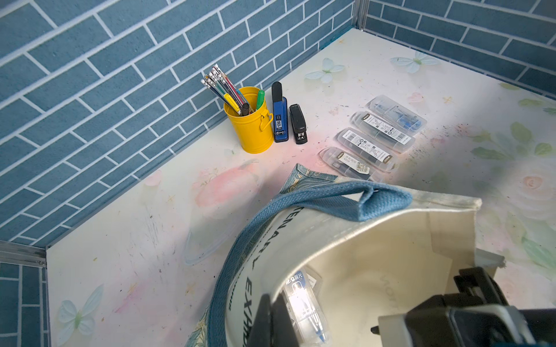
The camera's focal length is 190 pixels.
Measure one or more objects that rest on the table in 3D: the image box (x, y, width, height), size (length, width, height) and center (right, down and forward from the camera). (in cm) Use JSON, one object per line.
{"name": "blue stapler", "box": [272, 82, 17, 60], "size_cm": [14.7, 3.7, 6.3], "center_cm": [0.5, -14.5, 52.6]}

